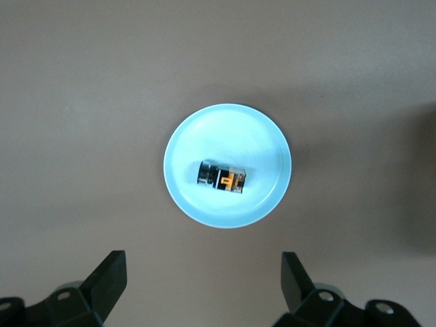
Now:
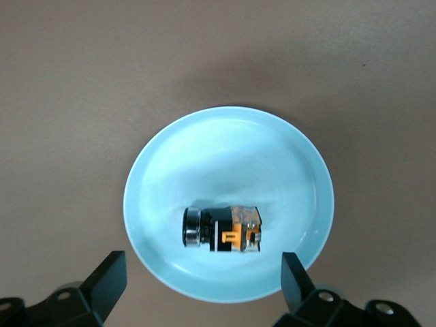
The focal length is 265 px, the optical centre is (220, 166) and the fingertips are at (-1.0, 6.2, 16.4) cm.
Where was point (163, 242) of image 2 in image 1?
[183, 181]
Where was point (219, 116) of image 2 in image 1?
[231, 109]
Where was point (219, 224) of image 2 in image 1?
[221, 172]
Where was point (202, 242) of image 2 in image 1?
[208, 183]
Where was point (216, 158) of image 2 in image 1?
[225, 135]
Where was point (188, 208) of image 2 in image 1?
[203, 161]
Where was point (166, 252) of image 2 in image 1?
[184, 188]
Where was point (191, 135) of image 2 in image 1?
[213, 118]
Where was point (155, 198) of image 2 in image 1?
[184, 153]
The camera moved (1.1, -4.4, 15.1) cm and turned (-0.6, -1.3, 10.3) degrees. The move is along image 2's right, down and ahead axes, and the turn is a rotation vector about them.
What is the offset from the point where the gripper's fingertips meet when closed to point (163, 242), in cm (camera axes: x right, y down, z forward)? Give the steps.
Same point in image 1: (183, 181)
Lens distortion: small
Corrected for the turn = (183, 181) rotated by (0.6, 1.3, -10.3) degrees = (192, 184)
Disparity in y = 184 - 242 = -58 px
Pixels from centre = 184 - 166 = 18 px
Depth = (focal length × move down - pixels from centre × move ahead) / disparity = (265 × (-4.4) - 18 × 15.1) / (-58) = (-1166 - 271.8) / (-58) = -1437.8 / (-58) = 24.8 cm
Right of the camera = (x - centre x) × depth / focal length = (163 - 220) × 24.8 / 265 = -5.3 cm
Down from the camera = (y - centre y) × depth / focal length = (242 - 166) × 24.8 / 265 = 7.1 cm
From the fingertips = (right, down, depth) - fingertips = (-5.3, 7.1, 24.8) - (-1.0, 6.2, 16.4) = (-4.3, 0.9, 8.4) cm
If I closed now, would that point be between the fingertips? no
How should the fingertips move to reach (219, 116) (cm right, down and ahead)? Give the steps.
Same point in image 1: (231, 109)
Lens distortion: small, but the point shifts too little to triangulate reliably
Depth ≈ 21.8 cm
Right of the camera = (x - centre x) × depth / focal length = (219 - 220) × 21.8 / 265 = -0.1 cm
Down from the camera = (y - centre y) × depth / focal length = (116 - 166) × 21.8 / 265 = -4.1 cm
From the fingertips = (right, down, depth) - fingertips = (-0.1, -4.1, 21.8) - (-1.0, 6.2, 16.4) = (0.9, -10.3, 5.4) cm
If I closed now, would that point be between the fingertips? no
